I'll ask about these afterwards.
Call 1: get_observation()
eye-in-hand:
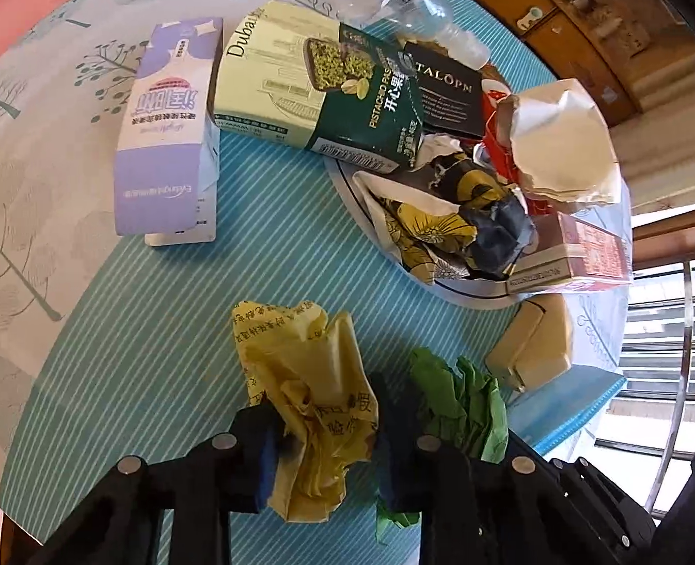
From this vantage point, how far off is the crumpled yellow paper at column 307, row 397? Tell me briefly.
Around 4.0 in.

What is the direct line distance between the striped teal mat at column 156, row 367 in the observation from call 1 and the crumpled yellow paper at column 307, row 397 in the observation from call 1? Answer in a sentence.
It comes to 2.6 in.

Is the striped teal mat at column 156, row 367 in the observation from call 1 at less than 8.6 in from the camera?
Yes.

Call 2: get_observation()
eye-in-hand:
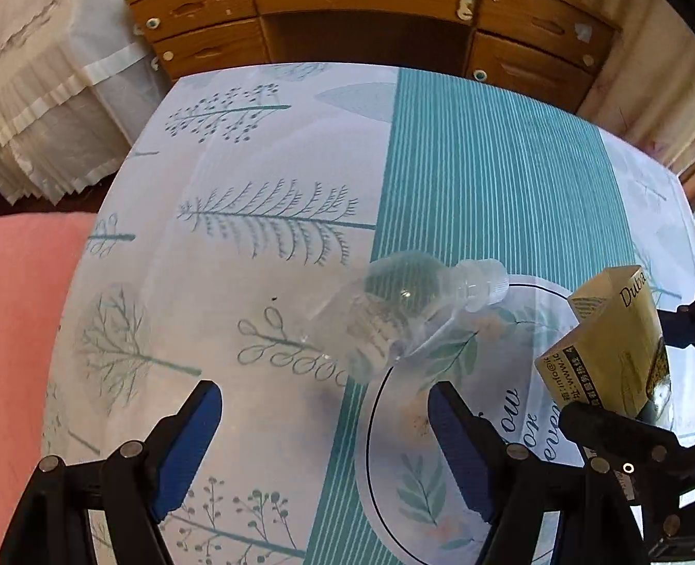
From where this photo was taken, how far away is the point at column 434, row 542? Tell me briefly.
5.3 in.

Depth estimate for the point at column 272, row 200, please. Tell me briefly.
Around 8.3 in.

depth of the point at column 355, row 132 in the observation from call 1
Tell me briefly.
Looks like 5.0 in.

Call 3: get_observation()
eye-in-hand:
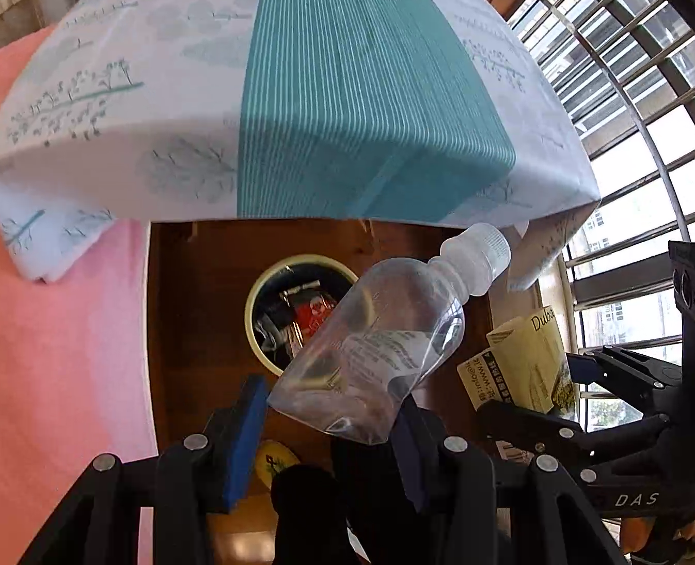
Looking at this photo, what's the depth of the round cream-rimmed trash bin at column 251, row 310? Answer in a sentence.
Its depth is about 21.5 in.

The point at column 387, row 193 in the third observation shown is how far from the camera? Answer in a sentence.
The point at column 387, row 193 in the third observation shown sits about 11.1 in away.

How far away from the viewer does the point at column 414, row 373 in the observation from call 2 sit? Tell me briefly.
Depth: 6.7 in.

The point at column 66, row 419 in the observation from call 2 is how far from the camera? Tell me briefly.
About 6.3 in.

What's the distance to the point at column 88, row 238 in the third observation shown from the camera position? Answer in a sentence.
It's about 9.5 in away.

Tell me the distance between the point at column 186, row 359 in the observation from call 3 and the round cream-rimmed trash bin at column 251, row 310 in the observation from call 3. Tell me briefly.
roughly 12.1 in

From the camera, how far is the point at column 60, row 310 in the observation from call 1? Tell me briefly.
3.8 in, roughly.

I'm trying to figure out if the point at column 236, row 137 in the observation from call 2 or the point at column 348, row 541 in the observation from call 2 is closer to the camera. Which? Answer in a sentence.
The point at column 348, row 541 in the observation from call 2 is closer to the camera.

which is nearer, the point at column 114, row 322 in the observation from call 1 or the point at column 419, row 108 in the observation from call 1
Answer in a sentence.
The nearer one is the point at column 114, row 322 in the observation from call 1.

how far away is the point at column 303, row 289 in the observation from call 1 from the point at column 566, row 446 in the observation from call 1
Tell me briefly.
Roughly 10.4 in in a straight line.

